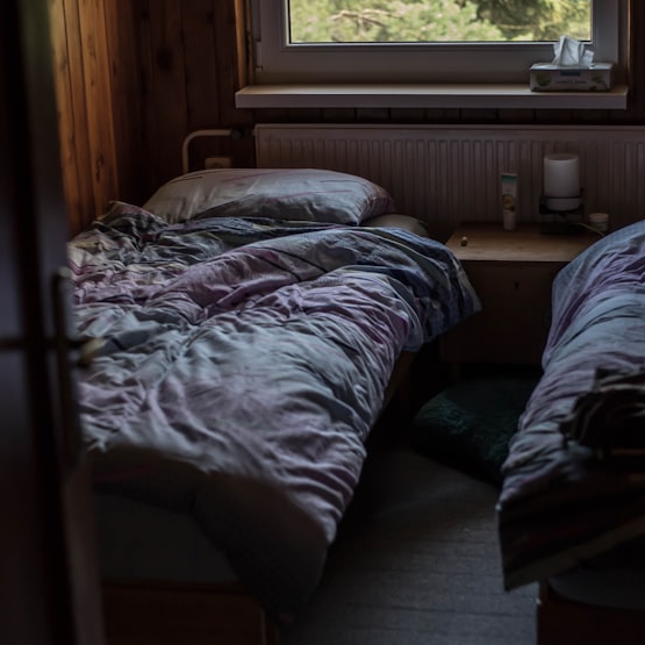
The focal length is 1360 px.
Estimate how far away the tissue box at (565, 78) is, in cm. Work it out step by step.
Edges: (529, 77), (613, 77)
True span ≈ 24.6 cm
Apparent span = 613 - 529 = 84 px
Distance from the camera = focal length · true span / apparent span = 1360 · 24.6 / 84 = 398.3 cm
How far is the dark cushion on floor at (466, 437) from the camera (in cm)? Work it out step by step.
Edges: (531, 376), (492, 485)
True span ≈ 29.0 cm
Apparent span = √((531 - 492)² + (485 - 376)²) = 116 px
Distance from the camera = focal length · true span / apparent span = 1360 · 29.0 / 116 = 340.0 cm
